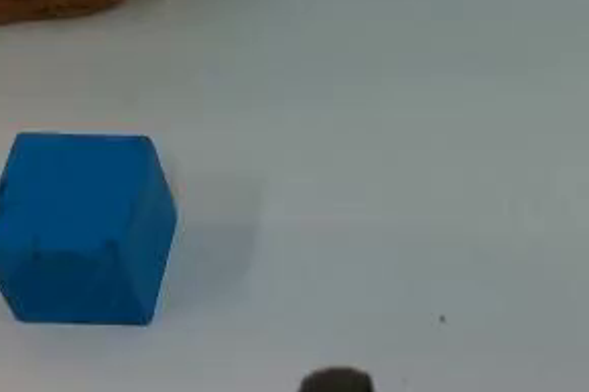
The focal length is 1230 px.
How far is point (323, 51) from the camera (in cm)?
52.8
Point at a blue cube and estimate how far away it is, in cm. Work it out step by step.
Pixel: (80, 222)
Edges: (74, 321), (79, 136)
Span in the image = √((79 - 74)² + (321 - 136)²) = 185 px
Real span ≈ 6.6 cm
Depth = focal length × real span / span in the image = 1230 × 6.6 / 185 = 43.9 cm
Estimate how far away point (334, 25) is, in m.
0.537
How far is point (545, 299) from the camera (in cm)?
44.4
